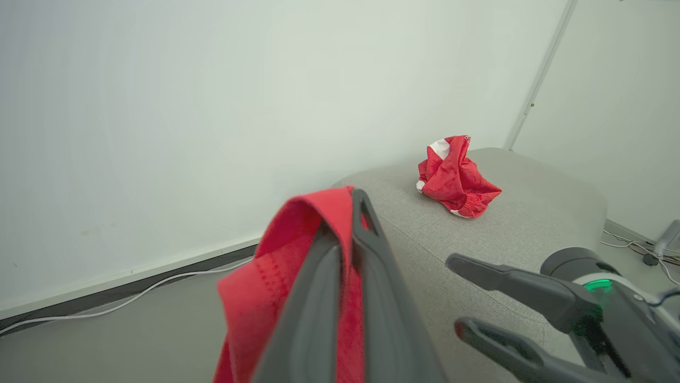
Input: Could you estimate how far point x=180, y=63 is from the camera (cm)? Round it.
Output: 43
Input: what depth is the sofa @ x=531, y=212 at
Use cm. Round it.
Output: 55
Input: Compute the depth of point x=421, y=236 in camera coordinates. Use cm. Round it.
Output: 45
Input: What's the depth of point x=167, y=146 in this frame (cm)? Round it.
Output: 47
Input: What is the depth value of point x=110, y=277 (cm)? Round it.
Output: 51
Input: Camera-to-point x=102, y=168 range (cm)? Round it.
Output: 42
